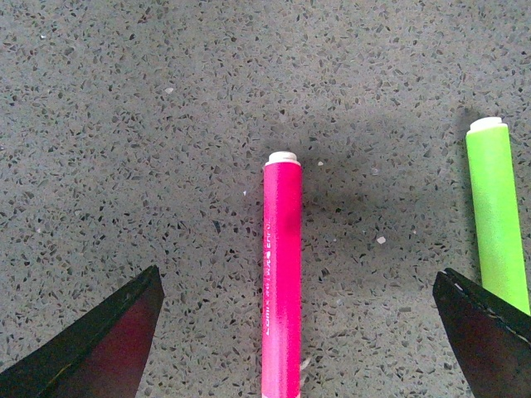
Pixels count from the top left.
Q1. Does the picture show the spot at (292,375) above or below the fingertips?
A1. below

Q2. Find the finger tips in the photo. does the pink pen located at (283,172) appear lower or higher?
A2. higher

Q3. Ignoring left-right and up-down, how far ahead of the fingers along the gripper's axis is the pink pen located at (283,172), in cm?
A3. 4.3 centimeters

